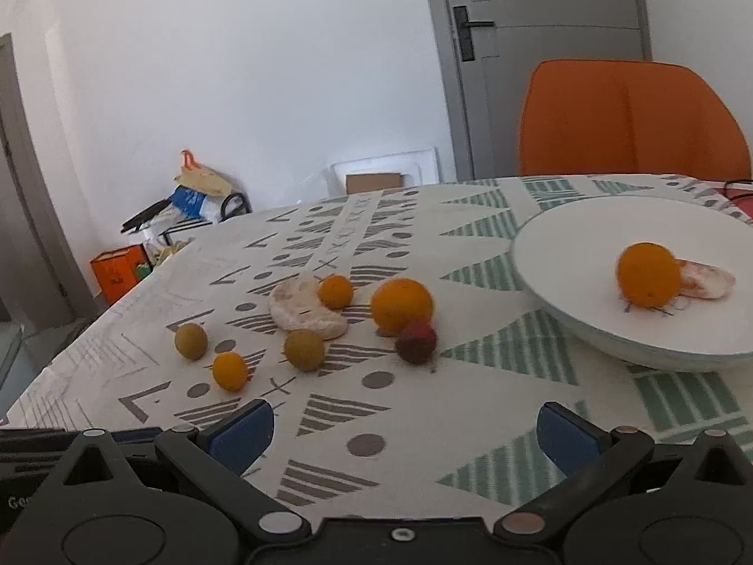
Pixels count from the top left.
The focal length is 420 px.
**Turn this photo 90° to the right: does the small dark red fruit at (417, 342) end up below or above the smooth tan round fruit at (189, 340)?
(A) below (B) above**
(A)

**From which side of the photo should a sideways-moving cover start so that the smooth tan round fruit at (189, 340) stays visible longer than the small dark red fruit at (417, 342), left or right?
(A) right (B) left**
(A)

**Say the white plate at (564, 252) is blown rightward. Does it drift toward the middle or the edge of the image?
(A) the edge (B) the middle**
(A)

